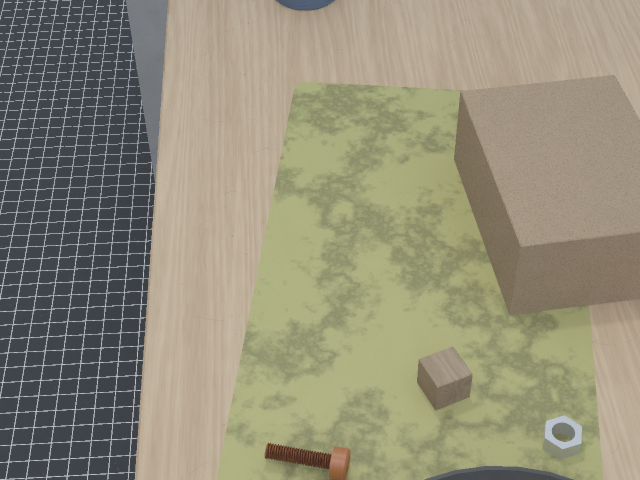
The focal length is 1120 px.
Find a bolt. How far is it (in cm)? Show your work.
Position in the image: (313, 458)
Opposite edges: (265, 451), (348, 465)
Apparent size = √((348 − 265)² + (465 − 451)²) = 84 px
True size ≈ 6.1 cm
Distance from the camera = focal length × true size ÷ apparent size = 1120 × 6.1 ÷ 84 = 81.3 cm
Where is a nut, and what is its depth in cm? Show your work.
Position in the image: (565, 429)
Opposite edges: (560, 459), (563, 416)
Apparent size = √((563 − 560)² + (459 − 416)²) = 43 px
True size ≈ 3.1 cm
Distance from the camera = focal length × true size ÷ apparent size = 1120 × 3.1 ÷ 43 = 80.7 cm
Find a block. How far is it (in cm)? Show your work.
Position in the image: (444, 378)
Opposite edges: (435, 353), (454, 402)
Apparent size = √((454 − 435)² + (402 − 353)²) = 53 px
True size ≈ 3.9 cm
Distance from the camera = focal length × true size ÷ apparent size = 1120 × 3.9 ÷ 53 = 82.4 cm
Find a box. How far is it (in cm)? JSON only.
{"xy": [554, 190], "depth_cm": 88.2}
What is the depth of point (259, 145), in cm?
104.9
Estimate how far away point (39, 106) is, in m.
2.46
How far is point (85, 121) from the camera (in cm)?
242.3
